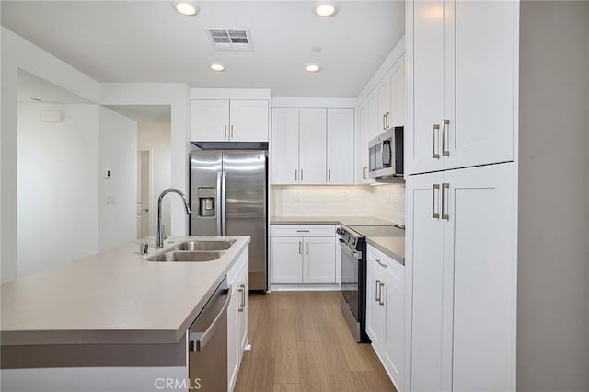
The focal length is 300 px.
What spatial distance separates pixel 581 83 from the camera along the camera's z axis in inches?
33.9

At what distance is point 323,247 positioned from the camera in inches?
148

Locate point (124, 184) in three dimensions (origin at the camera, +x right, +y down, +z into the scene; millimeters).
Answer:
(-2345, -159, 4148)

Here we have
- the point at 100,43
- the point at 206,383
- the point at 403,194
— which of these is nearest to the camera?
the point at 206,383

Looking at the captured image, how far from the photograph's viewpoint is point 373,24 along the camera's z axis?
7.36ft

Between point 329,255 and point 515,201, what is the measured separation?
3009 millimetres

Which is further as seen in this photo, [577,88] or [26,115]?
[26,115]

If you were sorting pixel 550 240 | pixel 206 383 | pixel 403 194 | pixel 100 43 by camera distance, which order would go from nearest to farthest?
1. pixel 550 240
2. pixel 206 383
3. pixel 100 43
4. pixel 403 194

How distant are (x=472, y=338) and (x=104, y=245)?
3997 millimetres

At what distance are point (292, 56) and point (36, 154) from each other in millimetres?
3259

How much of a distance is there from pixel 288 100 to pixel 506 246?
3479mm

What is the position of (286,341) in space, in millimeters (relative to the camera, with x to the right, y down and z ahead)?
(-65, 1204, 2479)

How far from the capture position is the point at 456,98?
115 cm

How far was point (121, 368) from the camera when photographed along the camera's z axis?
0.84 m

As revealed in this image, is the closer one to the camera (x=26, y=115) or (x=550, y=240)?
(x=550, y=240)

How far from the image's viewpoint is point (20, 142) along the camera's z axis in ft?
11.8

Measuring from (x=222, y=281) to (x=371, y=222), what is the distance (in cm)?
256

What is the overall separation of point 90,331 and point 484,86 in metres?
1.37

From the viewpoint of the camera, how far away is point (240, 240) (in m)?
2.25

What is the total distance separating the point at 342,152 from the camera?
4.02 meters

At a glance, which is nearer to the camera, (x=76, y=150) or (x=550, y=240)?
(x=550, y=240)

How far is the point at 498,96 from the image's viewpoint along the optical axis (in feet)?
3.01

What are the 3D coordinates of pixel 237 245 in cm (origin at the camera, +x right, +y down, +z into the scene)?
(-39, 34, 205)
